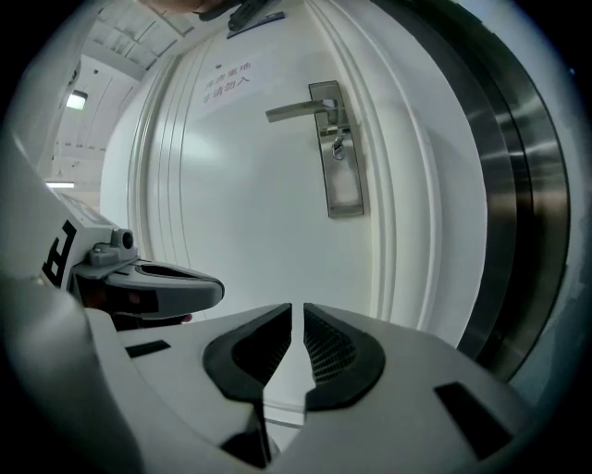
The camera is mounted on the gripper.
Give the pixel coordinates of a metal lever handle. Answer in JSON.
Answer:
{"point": [302, 109]}
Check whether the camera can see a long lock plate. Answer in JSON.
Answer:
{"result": true}
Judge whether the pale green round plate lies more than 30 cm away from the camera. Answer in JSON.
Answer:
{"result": null}
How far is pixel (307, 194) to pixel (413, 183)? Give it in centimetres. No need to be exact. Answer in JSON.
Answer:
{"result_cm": 20}
